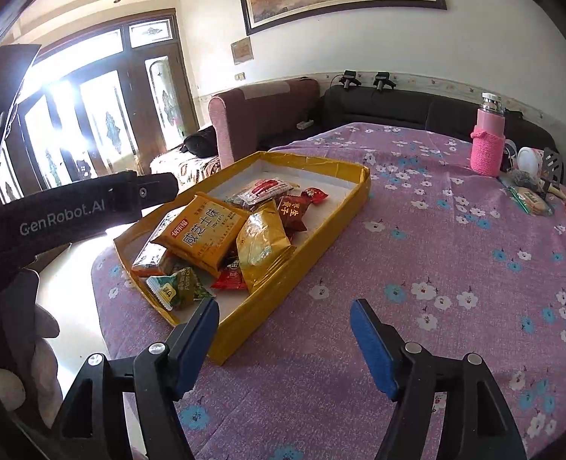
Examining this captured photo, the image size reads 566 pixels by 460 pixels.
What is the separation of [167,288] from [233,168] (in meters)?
0.264

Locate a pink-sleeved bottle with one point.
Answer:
(487, 146)

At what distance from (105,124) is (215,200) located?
295.2 centimetres

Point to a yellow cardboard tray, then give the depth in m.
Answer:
[315,242], 0.212 m

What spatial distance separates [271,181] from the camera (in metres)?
0.323

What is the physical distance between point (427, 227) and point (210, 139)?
189.0 cm

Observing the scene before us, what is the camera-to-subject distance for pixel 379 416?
0.107 m

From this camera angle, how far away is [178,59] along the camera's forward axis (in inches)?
93.44

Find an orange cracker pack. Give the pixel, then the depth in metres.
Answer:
(201, 230), 0.231 metres

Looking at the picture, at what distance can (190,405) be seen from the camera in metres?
0.121

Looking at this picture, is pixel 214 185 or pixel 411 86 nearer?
pixel 214 185

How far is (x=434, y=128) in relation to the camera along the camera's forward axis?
1.099 metres

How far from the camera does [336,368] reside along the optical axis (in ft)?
0.470

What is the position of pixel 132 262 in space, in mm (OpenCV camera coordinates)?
(-203, 41, 264)

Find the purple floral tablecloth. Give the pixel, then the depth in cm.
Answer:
(447, 269), 19.8 cm

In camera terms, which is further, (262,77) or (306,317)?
(262,77)

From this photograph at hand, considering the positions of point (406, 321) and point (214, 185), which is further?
point (214, 185)

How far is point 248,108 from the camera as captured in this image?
1302mm

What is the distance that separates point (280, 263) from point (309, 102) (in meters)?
1.841

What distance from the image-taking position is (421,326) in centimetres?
15.7

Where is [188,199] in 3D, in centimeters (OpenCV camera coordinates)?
(-14.6, -4.9, 33.9)

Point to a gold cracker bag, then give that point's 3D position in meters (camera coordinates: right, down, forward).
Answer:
(262, 248), at (-0.017, 0.015, 0.192)

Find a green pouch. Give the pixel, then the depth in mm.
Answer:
(175, 287), 186 mm
